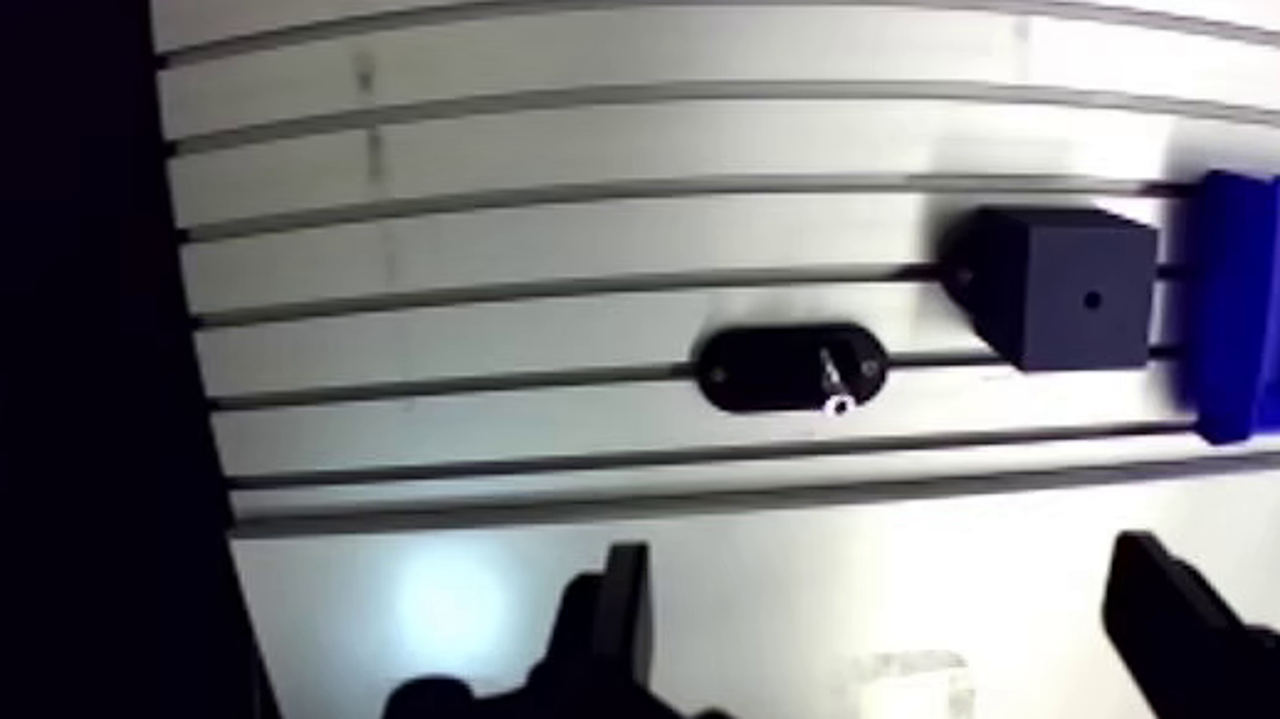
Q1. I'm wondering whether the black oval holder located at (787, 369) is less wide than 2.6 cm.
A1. No

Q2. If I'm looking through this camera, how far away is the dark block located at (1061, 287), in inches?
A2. The dark block located at (1061, 287) sits about 17.2 in away.

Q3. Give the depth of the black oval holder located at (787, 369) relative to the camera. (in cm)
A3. About 49.9 cm.

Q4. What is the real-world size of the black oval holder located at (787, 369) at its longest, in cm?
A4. That's around 10.6 cm.

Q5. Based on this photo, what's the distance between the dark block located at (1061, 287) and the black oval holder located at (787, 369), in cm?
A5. roughly 14.9 cm

